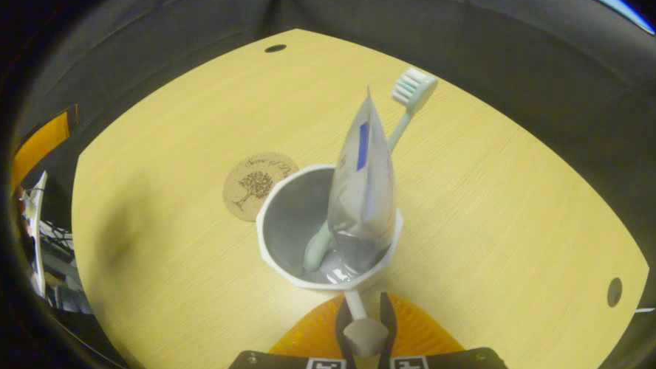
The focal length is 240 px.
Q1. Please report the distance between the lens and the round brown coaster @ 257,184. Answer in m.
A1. 0.272

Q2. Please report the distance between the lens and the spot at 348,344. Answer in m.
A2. 0.088

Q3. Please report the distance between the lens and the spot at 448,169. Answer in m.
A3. 0.253

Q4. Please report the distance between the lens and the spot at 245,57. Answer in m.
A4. 0.493

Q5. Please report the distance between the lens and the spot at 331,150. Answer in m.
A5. 0.287

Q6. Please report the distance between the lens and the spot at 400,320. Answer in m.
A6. 0.097

